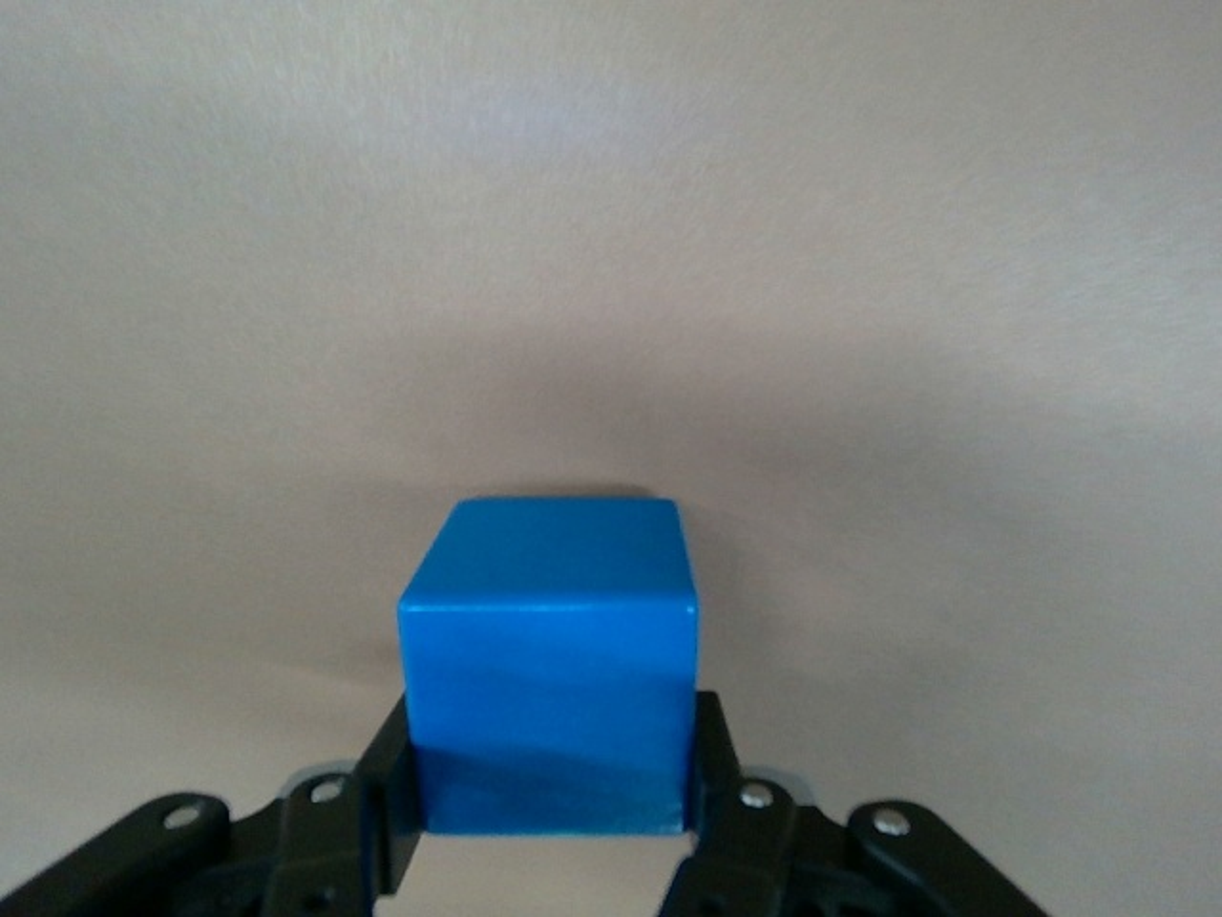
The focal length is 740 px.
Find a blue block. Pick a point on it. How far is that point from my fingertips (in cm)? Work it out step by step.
Where the fingertips would meet: at (567, 730), depth ≈ 16.4 cm
Blue block: at (548, 616), depth ≈ 12.3 cm
Ahead = object depth - fingertip depth = 12.3 - 16.4 = -4.1 cm
Right of the fingertips ≈ 0.0 cm
Down from the fingertips ≈ -3.4 cm
Total distance = √(ahead² + right² + down²) = √((-4.1)² + 0.0² + (-3.4)²) = 5.3 cm
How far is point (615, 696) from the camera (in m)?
0.126
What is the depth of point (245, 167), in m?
0.153
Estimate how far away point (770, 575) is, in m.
0.176
